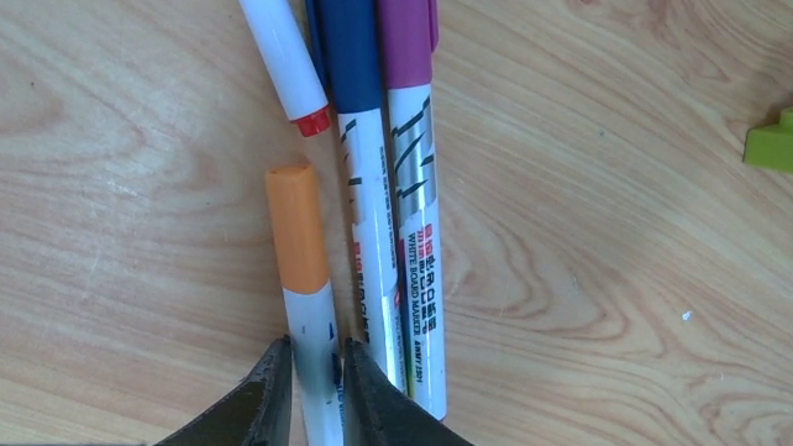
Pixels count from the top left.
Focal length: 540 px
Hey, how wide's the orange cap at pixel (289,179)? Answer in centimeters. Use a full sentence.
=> The estimated width of the orange cap at pixel (289,179) is 1.2 cm.
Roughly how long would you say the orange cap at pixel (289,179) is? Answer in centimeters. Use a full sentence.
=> End to end, the orange cap at pixel (289,179) spans about 3.1 cm.
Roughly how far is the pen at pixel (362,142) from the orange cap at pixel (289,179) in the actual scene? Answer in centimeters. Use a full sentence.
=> Taking depth into account, the pen at pixel (362,142) and the orange cap at pixel (289,179) are 1.9 cm apart.
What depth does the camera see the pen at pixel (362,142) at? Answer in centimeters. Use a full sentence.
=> The depth at the pen at pixel (362,142) is 12.2 cm.
